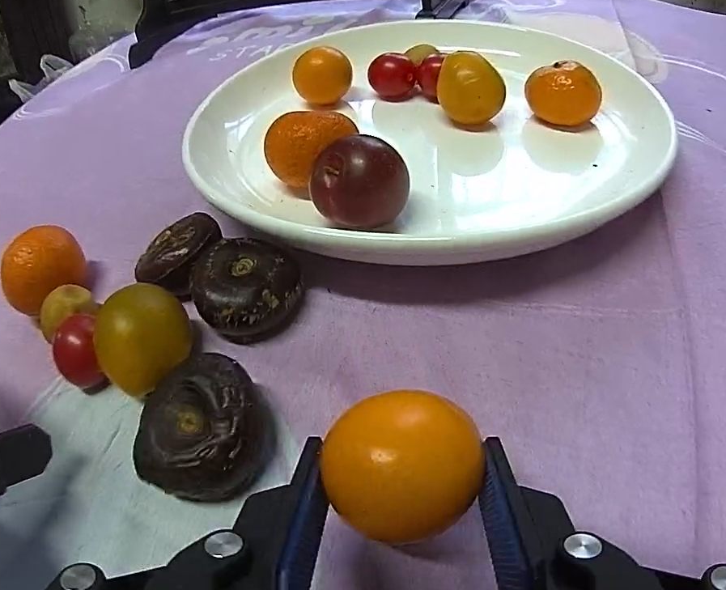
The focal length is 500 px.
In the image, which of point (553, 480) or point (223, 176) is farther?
point (223, 176)

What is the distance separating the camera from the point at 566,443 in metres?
0.138

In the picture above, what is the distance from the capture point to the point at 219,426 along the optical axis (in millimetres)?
139

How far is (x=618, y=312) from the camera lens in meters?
0.168

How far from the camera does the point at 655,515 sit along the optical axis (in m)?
0.115

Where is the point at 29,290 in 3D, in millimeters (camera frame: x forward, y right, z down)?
(193, -154, -5)

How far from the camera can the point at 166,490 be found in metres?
0.137

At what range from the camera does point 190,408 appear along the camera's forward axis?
0.143 m

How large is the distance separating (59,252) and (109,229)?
0.184 feet

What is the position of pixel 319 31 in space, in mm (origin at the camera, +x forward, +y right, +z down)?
(416, -44, -244)

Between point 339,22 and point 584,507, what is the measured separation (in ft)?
1.497

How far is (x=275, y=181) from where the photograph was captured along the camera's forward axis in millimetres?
243

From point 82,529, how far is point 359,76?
303 millimetres

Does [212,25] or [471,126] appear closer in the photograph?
[471,126]

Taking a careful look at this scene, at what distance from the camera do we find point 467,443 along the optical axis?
4.14 inches

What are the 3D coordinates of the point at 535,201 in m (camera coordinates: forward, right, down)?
(0.211, 0.076, -0.043)

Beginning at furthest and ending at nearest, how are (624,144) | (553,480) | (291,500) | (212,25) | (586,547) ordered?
(212,25)
(624,144)
(553,480)
(291,500)
(586,547)

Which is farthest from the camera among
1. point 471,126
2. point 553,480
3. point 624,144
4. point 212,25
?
point 212,25

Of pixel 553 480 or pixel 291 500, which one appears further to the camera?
pixel 553 480

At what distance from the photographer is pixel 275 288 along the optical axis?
0.179 m

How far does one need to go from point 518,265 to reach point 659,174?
7.0 cm

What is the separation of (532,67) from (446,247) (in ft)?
0.684

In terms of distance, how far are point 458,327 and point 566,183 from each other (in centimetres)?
9.8
